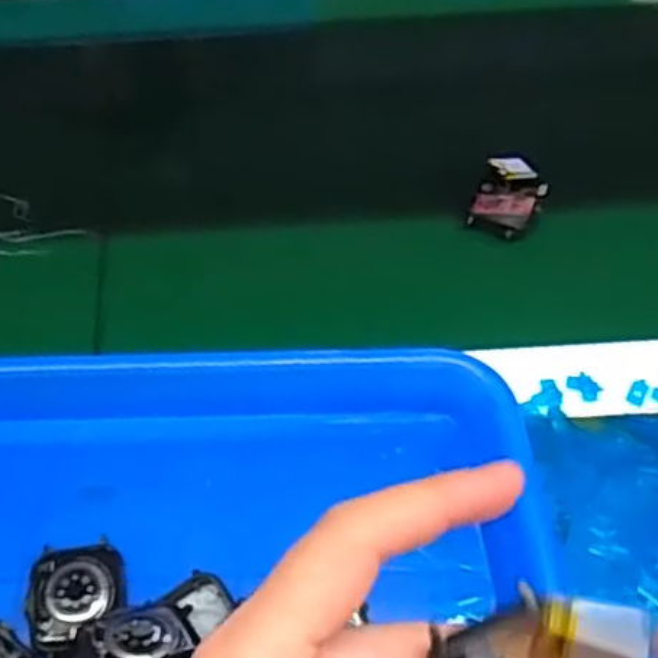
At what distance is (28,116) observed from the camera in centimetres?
90.8

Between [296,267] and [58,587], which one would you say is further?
[296,267]

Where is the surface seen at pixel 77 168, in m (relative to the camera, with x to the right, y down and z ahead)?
(-0.289, -0.184, 0.958)

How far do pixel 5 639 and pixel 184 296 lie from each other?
19.9 cm

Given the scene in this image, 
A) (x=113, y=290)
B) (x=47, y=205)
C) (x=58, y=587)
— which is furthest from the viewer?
(x=47, y=205)

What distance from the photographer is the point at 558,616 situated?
7.83 inches

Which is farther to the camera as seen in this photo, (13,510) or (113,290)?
(113,290)

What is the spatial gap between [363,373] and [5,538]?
17.0 cm

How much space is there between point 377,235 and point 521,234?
0.260 feet

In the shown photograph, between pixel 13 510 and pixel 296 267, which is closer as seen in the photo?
pixel 13 510

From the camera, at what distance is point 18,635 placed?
1.041 feet

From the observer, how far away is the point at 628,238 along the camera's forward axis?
497 mm

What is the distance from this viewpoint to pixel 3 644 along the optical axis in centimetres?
31.3

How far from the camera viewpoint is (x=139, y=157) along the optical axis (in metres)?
0.988

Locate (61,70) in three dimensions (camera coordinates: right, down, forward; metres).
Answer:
(-0.293, -0.283, 0.910)

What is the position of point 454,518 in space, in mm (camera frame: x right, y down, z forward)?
(29, 44, 206)

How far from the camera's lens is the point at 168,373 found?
0.374 meters

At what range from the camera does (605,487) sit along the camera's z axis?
39.6 cm

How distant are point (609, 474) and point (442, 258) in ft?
0.483

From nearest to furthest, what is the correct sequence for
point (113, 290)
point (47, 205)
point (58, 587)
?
1. point (58, 587)
2. point (113, 290)
3. point (47, 205)

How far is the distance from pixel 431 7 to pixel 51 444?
54.4 centimetres

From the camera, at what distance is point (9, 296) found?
1.633 ft
